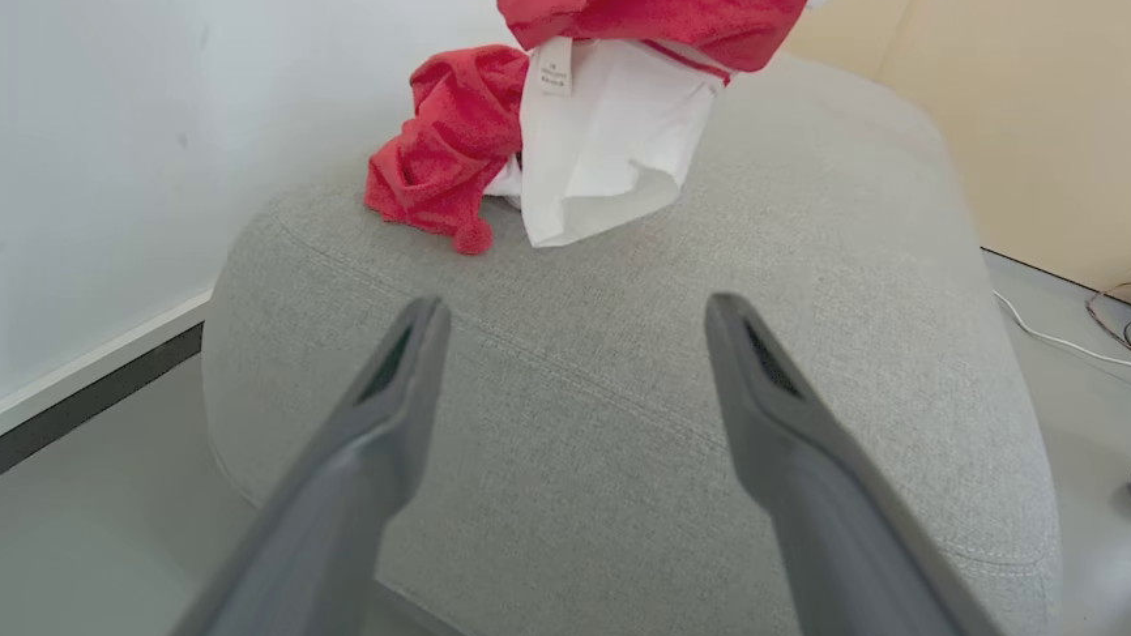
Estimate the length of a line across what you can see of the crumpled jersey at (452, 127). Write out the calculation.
True span ≈ 11.4 cm
Endpoints: (422, 230), (476, 47)
Apparent span = √((476 − 422)² + (230 − 47)²) = 191 px
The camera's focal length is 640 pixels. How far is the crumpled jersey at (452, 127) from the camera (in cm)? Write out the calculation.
Distance from the camera = focal length × true span ÷ apparent span = 640 × 11.4 ÷ 191 = 38.2 cm
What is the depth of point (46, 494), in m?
0.557
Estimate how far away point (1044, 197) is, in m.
1.433
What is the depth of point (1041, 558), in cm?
33.0
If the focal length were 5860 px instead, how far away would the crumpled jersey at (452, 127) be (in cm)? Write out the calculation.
Distance from the camera = focal length × true span ÷ apparent span = 5860 × 11.4 ÷ 191 = 349.8 cm
